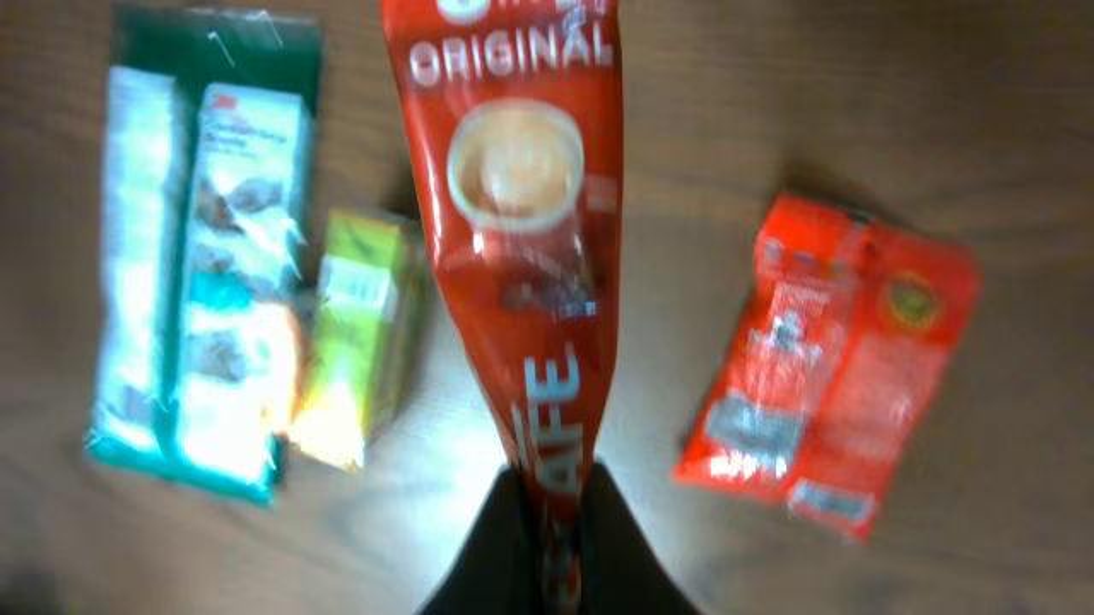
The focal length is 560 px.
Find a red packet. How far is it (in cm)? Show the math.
Position in the image: (860, 304)
Edges: (782, 502), (883, 224)
Span in the image = √((883 − 782)² + (502 − 224)²) = 296 px
True span ≈ 15.0 cm
Depth = focal length × true span / span in the image = 560 × 15.0 / 296 = 28.4 cm
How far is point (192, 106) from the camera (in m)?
0.331
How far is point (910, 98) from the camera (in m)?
0.276
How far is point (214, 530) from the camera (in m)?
0.386
